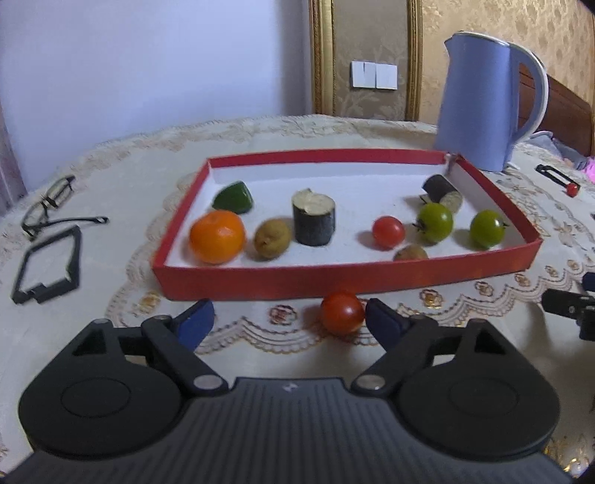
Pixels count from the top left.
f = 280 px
Of the spot at (103,35) and the spot at (219,297), which lies nearer to the camera? spot at (219,297)
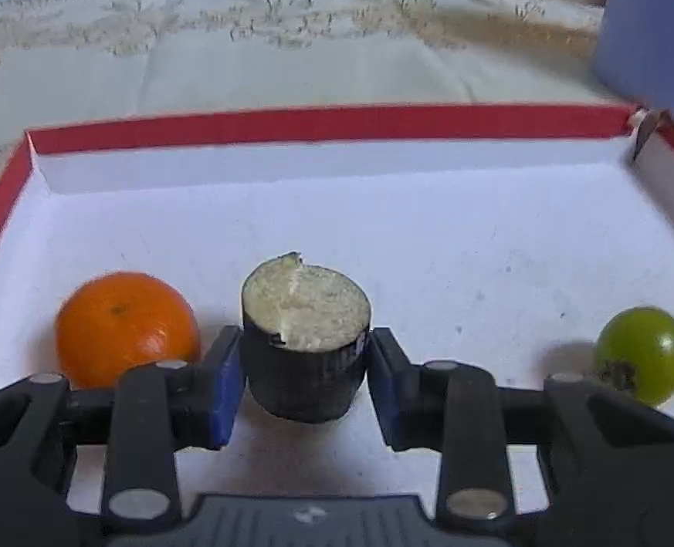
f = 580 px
Of the spot at (128,32) and the spot at (551,336), which lies nearer to the camera? spot at (551,336)
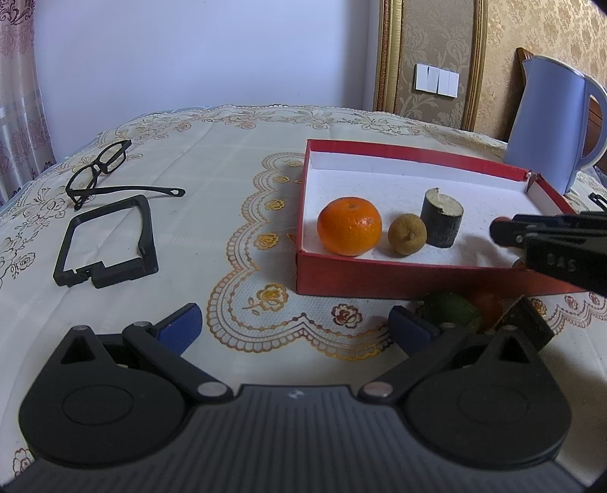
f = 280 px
Of the spot at (119,165) and the spot at (426,30), which lies nearer to the camera? spot at (119,165)
